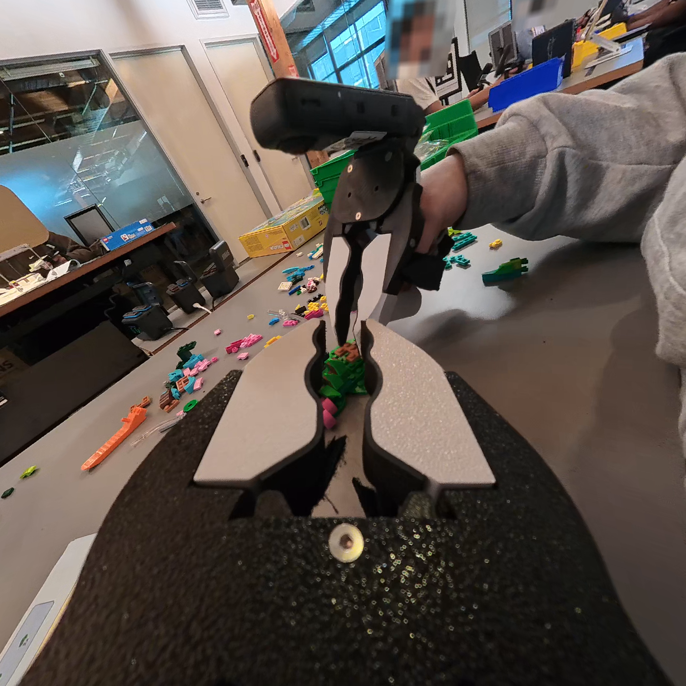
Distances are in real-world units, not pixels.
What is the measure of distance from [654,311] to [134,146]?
4.557m

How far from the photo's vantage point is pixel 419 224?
0.635ft

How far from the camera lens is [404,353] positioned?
0.339ft

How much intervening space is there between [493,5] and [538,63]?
5705 mm

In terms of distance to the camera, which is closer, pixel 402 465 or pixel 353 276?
pixel 402 465

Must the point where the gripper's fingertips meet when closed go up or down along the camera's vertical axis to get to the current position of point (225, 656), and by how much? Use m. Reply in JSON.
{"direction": "down", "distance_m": 0.051}

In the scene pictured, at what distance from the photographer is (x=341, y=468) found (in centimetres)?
18.3

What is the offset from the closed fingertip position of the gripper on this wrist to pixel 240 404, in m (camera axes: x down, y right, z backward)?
(0.027, -0.029, 0.062)

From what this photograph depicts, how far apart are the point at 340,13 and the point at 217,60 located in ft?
7.204

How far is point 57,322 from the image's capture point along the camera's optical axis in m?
1.379

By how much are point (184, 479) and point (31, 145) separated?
4.351 metres

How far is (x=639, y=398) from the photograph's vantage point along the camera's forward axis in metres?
0.150

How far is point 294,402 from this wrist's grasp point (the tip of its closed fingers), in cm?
6.8

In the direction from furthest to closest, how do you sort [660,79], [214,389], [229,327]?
1. [229,327]
2. [660,79]
3. [214,389]

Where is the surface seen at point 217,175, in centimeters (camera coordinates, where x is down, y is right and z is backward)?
(-227.6, -170.2, -391.2)

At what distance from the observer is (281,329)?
1.225 feet

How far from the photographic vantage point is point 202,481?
2.47 inches

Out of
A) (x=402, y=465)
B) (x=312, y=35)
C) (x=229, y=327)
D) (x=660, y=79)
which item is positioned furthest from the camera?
(x=312, y=35)

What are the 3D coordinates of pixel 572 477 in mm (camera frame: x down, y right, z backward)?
(63, 107, -134)

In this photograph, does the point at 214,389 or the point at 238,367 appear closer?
the point at 214,389

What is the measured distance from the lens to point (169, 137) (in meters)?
3.454

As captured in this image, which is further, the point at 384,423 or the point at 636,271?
the point at 636,271

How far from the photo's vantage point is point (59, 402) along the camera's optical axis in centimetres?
47.4

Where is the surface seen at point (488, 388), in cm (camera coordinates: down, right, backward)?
(3.0, 9.5, -18.8)

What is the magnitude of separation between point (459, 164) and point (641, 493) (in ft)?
0.738

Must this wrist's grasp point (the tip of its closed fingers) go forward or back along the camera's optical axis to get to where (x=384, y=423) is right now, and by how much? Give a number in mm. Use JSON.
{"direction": "back", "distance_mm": 68}

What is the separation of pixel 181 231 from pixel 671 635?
4.495m
